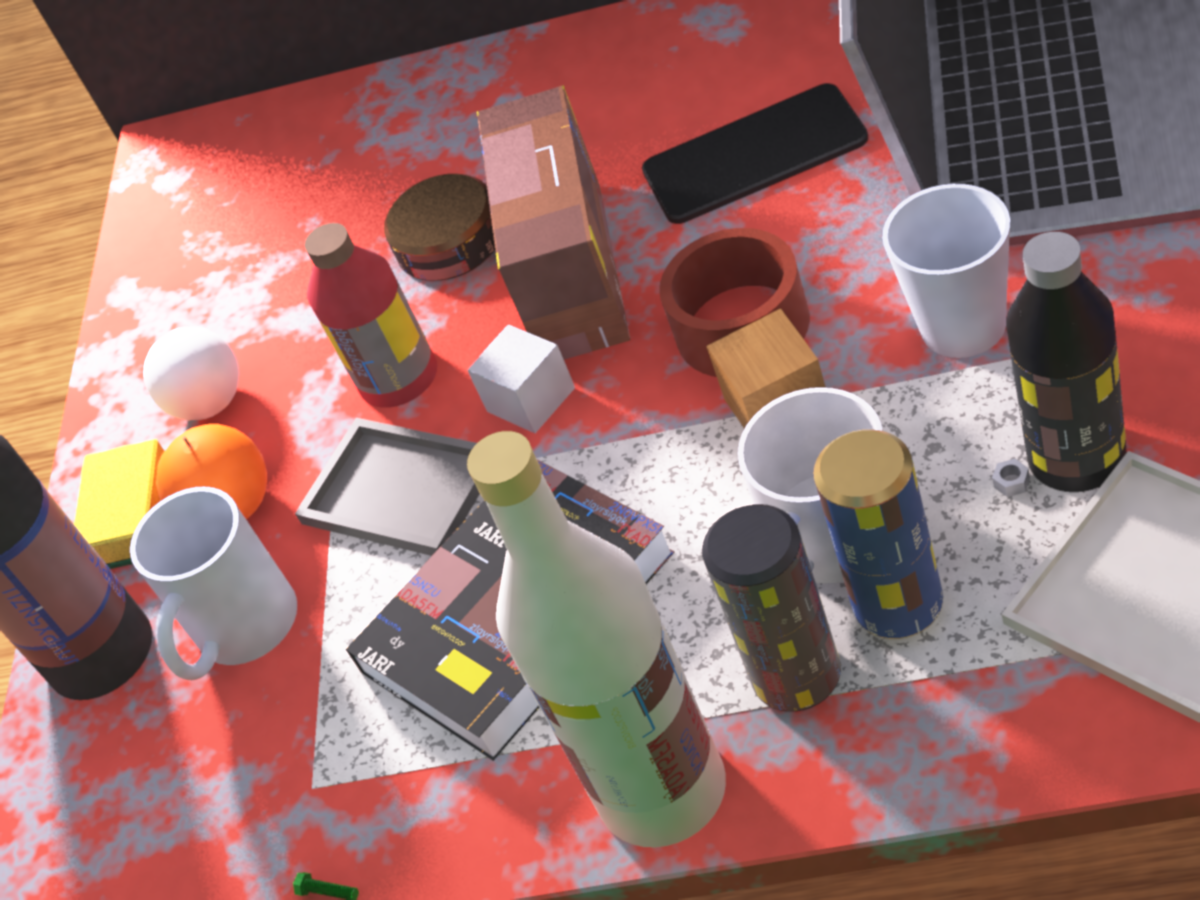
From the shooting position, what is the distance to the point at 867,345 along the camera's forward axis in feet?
4.048

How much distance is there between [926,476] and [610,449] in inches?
8.32

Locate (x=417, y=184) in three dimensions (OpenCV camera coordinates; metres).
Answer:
(-0.137, -0.199, 1.409)

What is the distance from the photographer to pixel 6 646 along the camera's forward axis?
7.280ft

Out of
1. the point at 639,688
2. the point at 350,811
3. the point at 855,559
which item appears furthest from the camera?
the point at 350,811

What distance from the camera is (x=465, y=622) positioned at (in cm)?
114.0

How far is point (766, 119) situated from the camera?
1.391 metres

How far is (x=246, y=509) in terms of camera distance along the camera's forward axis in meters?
1.255

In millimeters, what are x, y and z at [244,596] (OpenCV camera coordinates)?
(-221, 91, 1167)

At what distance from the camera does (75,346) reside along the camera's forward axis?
253.7cm

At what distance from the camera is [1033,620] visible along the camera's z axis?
3.489ft

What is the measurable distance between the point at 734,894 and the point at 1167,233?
814mm

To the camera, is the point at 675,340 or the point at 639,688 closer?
the point at 639,688

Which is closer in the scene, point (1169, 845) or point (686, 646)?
point (686, 646)

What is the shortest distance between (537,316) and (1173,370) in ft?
1.353

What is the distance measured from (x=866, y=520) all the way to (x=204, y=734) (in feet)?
1.483

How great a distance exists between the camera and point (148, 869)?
3.685 ft
